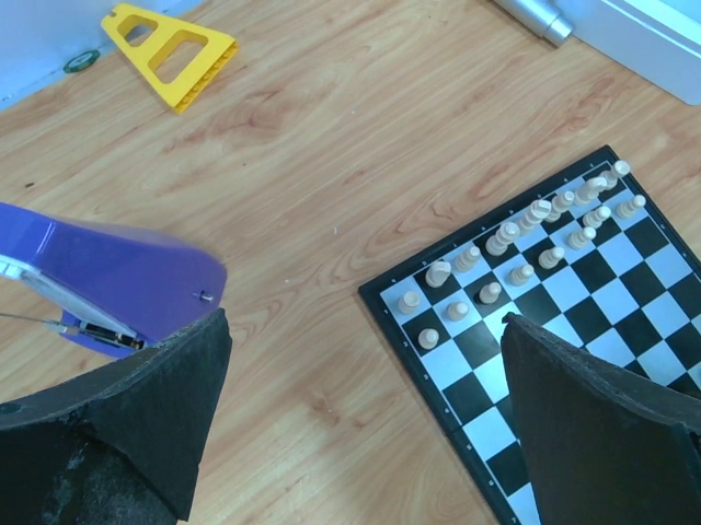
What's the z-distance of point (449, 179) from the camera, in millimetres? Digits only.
454
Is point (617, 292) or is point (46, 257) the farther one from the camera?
point (617, 292)
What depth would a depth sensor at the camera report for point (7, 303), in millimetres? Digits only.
425
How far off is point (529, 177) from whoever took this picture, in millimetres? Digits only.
454
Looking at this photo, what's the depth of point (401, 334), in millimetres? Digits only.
400
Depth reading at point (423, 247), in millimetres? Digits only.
436
